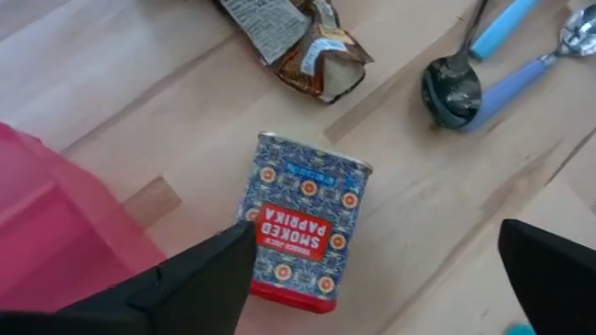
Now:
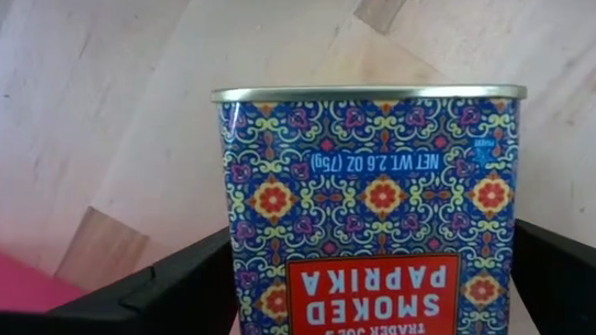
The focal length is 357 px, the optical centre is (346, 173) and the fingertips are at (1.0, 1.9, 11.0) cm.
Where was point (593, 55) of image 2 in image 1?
[424, 182]
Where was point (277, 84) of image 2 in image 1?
[285, 136]
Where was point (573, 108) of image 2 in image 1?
[411, 204]
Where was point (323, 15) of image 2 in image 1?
[309, 127]
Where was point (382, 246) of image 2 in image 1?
[303, 208]
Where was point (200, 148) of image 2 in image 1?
[229, 165]
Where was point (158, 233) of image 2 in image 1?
[188, 201]
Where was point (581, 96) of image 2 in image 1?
[416, 199]
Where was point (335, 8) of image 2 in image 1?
[315, 126]
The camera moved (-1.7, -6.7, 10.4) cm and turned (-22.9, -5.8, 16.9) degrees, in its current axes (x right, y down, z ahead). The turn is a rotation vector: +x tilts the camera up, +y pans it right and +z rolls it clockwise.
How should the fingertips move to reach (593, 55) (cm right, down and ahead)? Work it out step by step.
Same point in image 1: (424, 182)
Lens distortion: small
Corrected for the turn = (424, 182) rotated by (22.9, 5.8, -16.9) degrees = (448, 0)
Shift in x = 448 − 593 = -145 px
Pixels from centre = 448 − 346 = 102 px
Depth = (focal length × move right − pixels from centre × move ahead) ÷ shift = (357 × (-1.7) − 102 × 10.4) ÷ (-145) = (-606.9 − 1060.8) ÷ (-145) = -1667.7 ÷ (-145) = 11.5 cm
Right of the camera = (x − centre x) × depth ÷ focal length = (593 − 346) × 11.5 ÷ 357 = 8.0 cm
Down from the camera = (y − centre y) × depth ÷ focal length = (55 − 173) × 11.5 ÷ 357 = -3.8 cm
Offset = (right, down, depth) − fingertips = (8.0, -3.8, 11.5) − (1.0, 1.9, 11.0) = (7.0, -5.7, 0.5) cm
Would the fingertips close on that exact spot? no
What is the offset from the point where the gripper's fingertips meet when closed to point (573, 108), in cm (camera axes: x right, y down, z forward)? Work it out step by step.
Same point in image 1: (411, 204)
Lens distortion: small
Corrected for the turn = (411, 204) rotated by (22.9, 5.8, -16.9) degrees = (439, 30)
Shift in x = 439 − 573 = -134 px
Pixels from centre = 439 − 346 = 93 px
Depth = (focal length × move right − pixels from centre × move ahead) ÷ shift = (357 × (-1.7) − 93 × 10.4) ÷ (-134) = (-606.9 − 967.2) ÷ (-134) = -1574.1 ÷ (-134) = 11.7 cm
Right of the camera = (x − centre x) × depth ÷ focal length = (573 − 346) × 11.7 ÷ 357 = 7.4 cm
Down from the camera = (y − centre y) × depth ÷ focal length = (108 − 173) × 11.7 ÷ 357 = -2.1 cm
Offset = (right, down, depth) − fingertips = (7.4, -2.1, 11.7) − (1.0, 1.9, 11.0) = (6.4, -4.0, 0.7) cm
Would the fingertips close on that exact spot? no
